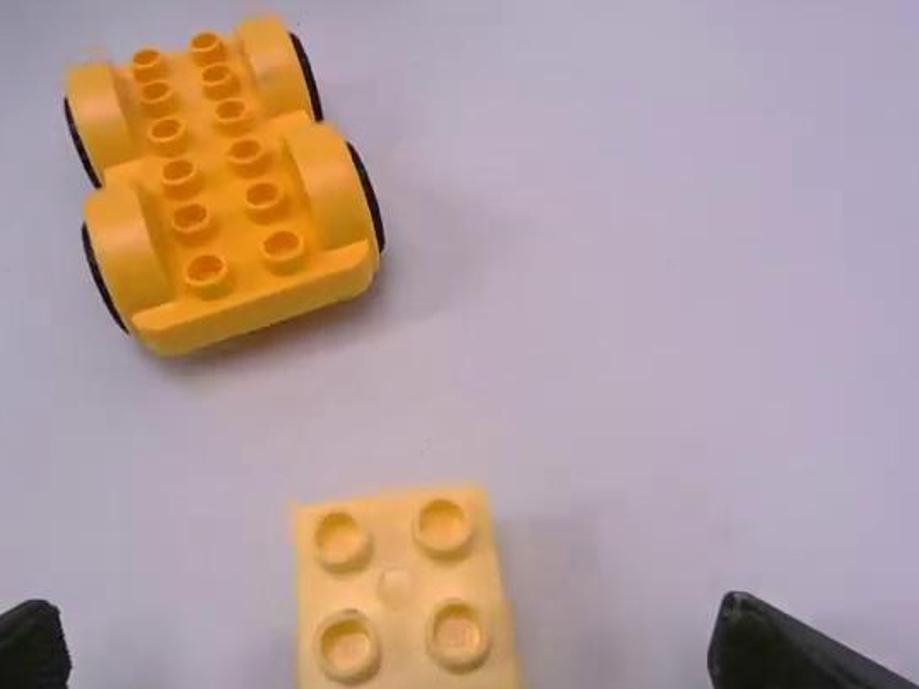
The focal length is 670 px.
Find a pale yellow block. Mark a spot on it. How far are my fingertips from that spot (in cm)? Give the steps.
Where the fingertips would meet: pixel (386, 635), depth ≈ 9.5 cm
Pale yellow block: pixel (405, 588), depth ≈ 9.8 cm
Forward = object depth − fingertip depth = 9.8 − 9.5 = 0.3 cm
Right of the fingertips ≈ 0.3 cm
Down from the fingertips ≈ -0.6 cm
Total distance = √(forward² + right² + down²) = √(0.3² + 0.3² + (-0.6)²) = 0.7 cm
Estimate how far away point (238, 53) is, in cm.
16.9
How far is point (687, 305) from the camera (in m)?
0.151
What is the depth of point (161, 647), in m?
0.121
